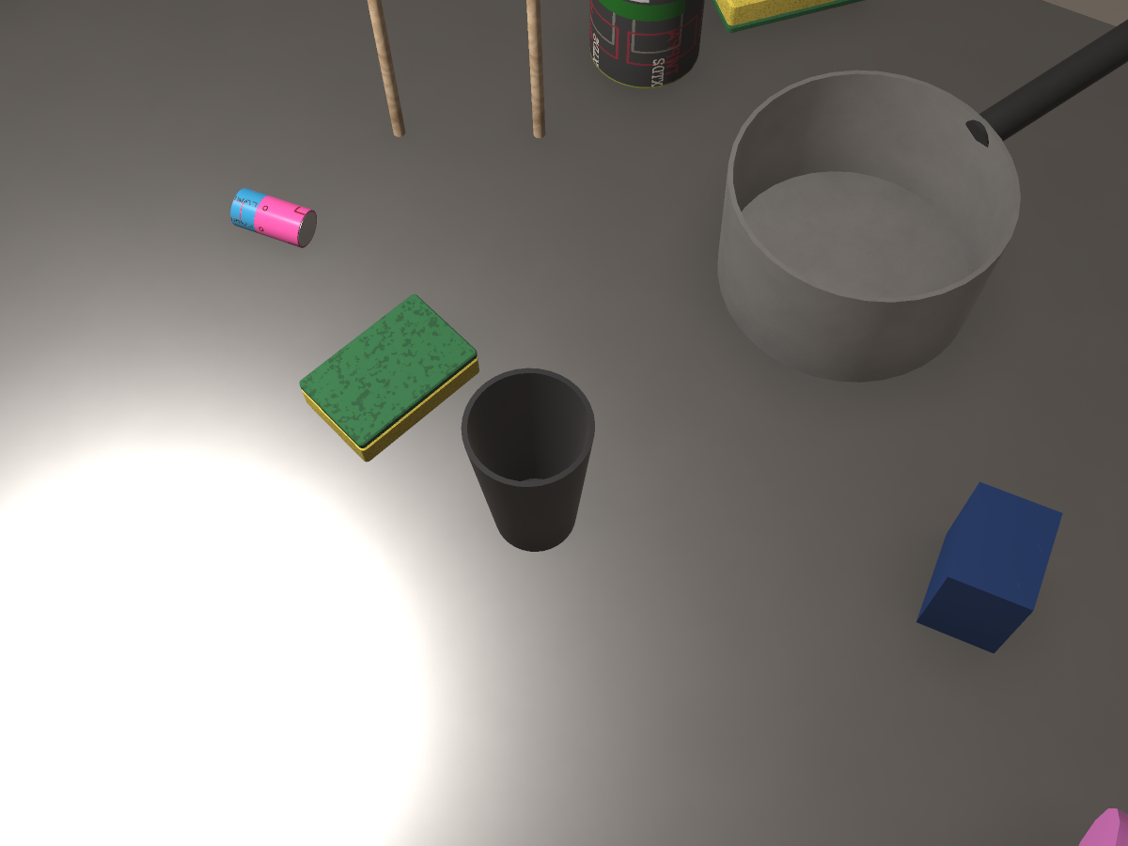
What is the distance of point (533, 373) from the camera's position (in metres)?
0.679

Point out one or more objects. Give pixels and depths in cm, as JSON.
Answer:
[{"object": "cup", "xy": [530, 446], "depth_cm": 74.0}, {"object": "pot", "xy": [876, 212], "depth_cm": 85.7}]

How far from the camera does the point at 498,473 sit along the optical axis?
0.742m

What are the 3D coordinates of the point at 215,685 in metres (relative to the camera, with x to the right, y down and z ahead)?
(-0.194, 0.146, 0.718)

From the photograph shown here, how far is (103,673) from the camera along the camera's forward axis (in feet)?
2.369

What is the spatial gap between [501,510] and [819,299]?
0.216m

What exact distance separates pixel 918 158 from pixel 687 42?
17.7 centimetres

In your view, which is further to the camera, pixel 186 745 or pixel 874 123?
pixel 874 123

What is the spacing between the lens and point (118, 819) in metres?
0.685

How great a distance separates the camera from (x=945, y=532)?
2.475 ft

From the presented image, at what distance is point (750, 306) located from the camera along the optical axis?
0.789 metres

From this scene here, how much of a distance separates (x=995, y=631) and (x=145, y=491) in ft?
1.627

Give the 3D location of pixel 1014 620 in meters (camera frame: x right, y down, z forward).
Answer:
(0.236, 0.104, 0.675)

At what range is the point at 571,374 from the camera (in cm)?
80.7

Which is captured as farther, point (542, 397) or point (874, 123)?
point (874, 123)

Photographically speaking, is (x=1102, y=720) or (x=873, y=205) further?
(x=873, y=205)

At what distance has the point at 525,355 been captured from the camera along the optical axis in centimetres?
81.4

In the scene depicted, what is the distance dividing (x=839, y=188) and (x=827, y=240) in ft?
0.144
